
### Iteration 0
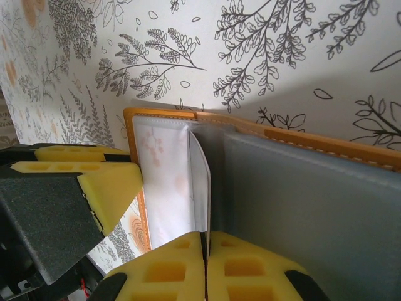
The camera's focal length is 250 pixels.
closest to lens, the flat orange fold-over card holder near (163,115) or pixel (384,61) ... pixel (384,61)
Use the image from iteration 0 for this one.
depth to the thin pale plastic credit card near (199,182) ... 4.2 in
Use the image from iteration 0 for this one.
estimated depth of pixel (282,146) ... 3.1 in

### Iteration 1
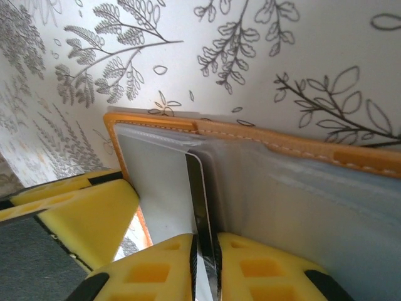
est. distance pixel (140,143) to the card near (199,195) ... 1.4 in

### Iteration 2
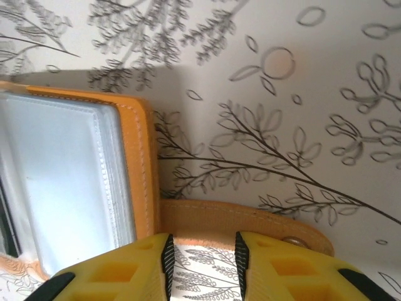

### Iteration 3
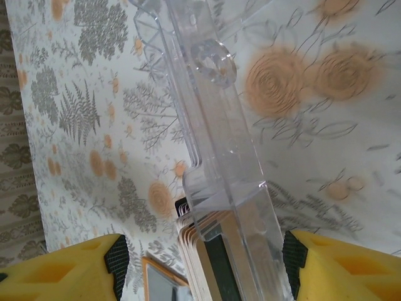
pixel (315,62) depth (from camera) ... 5.6 in
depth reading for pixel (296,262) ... 3.2 in
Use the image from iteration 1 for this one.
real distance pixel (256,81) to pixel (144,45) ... 1.6 in
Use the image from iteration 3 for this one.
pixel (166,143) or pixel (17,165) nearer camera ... pixel (166,143)
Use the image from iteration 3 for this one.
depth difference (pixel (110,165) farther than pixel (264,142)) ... 6.2 in
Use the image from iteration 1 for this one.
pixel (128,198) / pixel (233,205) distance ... 2.3 in
